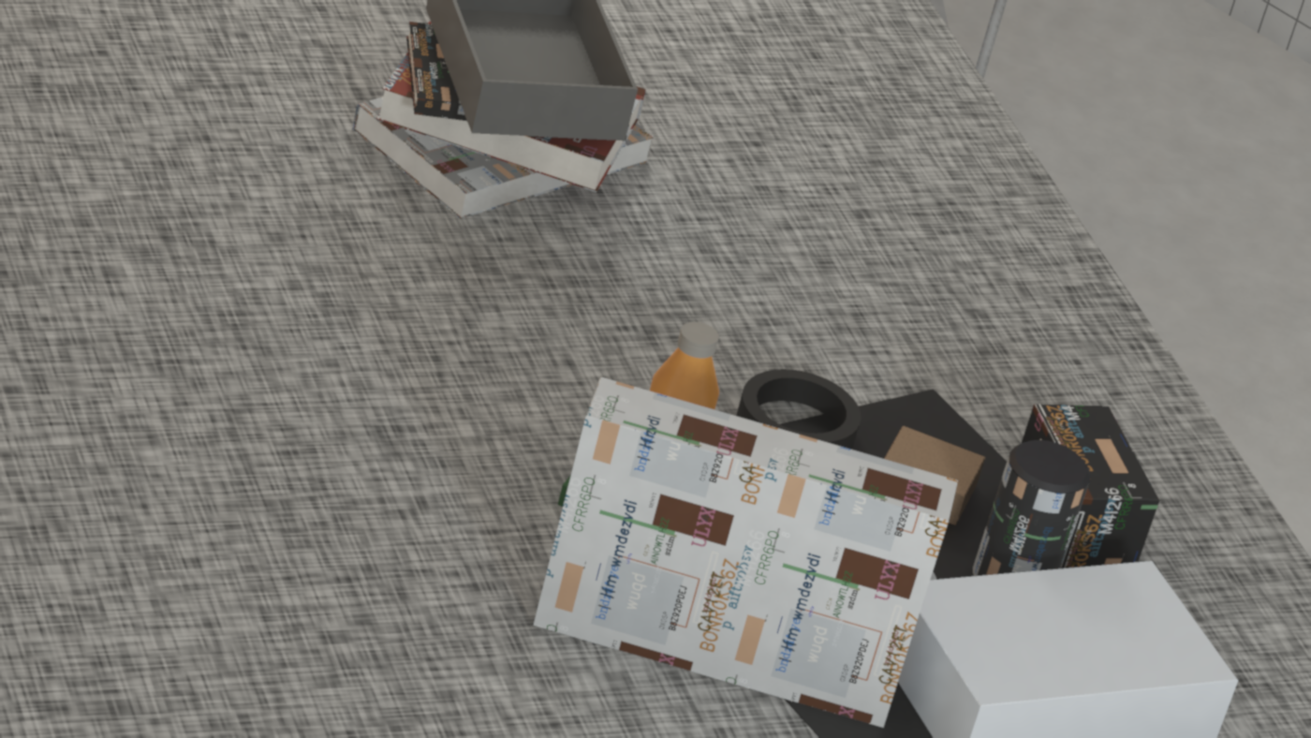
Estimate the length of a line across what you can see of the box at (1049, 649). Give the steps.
True span: about 23.9 cm
Endpoints: (908, 649), (1215, 649)
Span in pixels = 1215 - 908 = 307 px
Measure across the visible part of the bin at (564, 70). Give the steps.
True span: about 15.6 cm
Endpoints: (449, 70), (628, 70)
Span in pixels = 628 - 449 = 179 px
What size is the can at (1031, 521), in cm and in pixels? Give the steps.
True span: about 10.7 cm
Endpoints: (1015, 572), (1057, 443)
Span in pixels = sqrt((1057 - 1015)^2 + (572 - 443)^2) = 136 px
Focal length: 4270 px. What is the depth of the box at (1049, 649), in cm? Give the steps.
Depth = focal length * true span / span in pixels = 4270 * 23.9 / 307 = 332.4 cm
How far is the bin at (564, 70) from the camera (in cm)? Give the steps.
Depth = focal length * true span / span in pixels = 4270 * 15.6 / 179 = 372.1 cm
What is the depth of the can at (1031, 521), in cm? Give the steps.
Depth = focal length * true span / span in pixels = 4270 * 10.7 / 136 = 335.9 cm
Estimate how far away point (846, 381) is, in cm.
360.0
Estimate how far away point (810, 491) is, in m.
3.125
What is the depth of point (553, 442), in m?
3.439
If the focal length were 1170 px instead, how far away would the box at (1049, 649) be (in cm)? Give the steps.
Depth = focal length * true span / span in pixels = 1170 * 23.9 / 307 = 91.1 cm
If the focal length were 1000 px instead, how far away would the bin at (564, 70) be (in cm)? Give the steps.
Depth = focal length * true span / span in pixels = 1000 * 15.6 / 179 = 87.2 cm
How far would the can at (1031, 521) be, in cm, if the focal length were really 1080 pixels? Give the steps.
Depth = focal length * true span / span in pixels = 1080 * 10.7 / 136 = 85.0 cm
